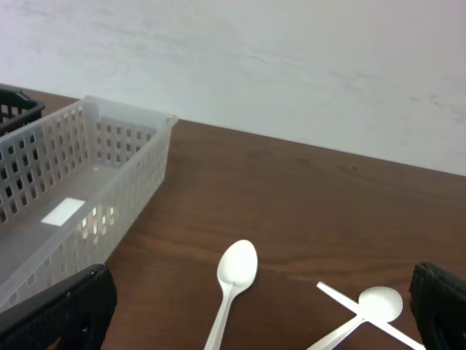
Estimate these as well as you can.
Relative to the white utensil @ column 344, row 300, is a rightward gripper move in the camera view a move toward or away from it?
Toward
If a tool sweeps the white utensil @ column 344, row 300 leftward in the camera image, does the white utensil @ column 344, row 300 get closer to the spoon @ column 236, row 272?
Yes
